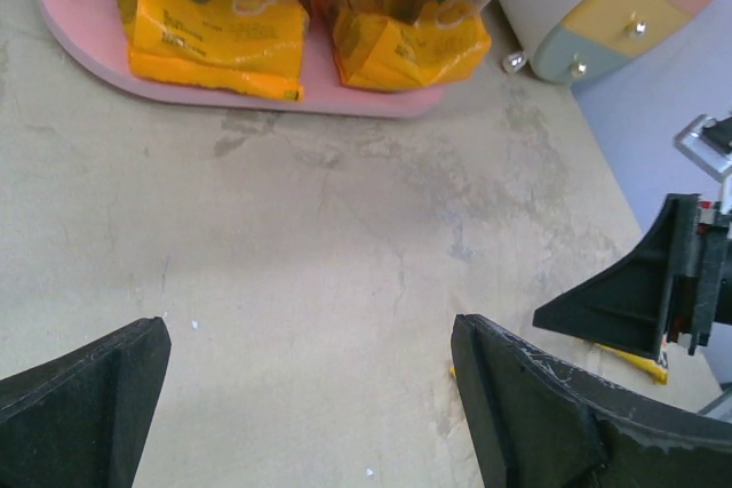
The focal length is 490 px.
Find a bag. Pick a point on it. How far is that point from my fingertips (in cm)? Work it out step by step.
Where the fingertips would meet: pixel (310, 326), depth ≈ 14.8 cm
Bag: pixel (213, 16), depth ≈ 35.5 cm
Ahead = object depth − fingertip depth = 35.5 − 14.8 = 20.7 cm
Right of the fingertips ≈ -8.2 cm
Down from the fingertips ≈ -19.0 cm
Straight-line distance = √(ahead² + right² + down²) = √(20.7² + (-8.2)² + (-19.0)²) = 29.3 cm
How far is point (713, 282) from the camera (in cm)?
29.2
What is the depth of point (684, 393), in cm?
57.2
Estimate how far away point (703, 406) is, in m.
0.58
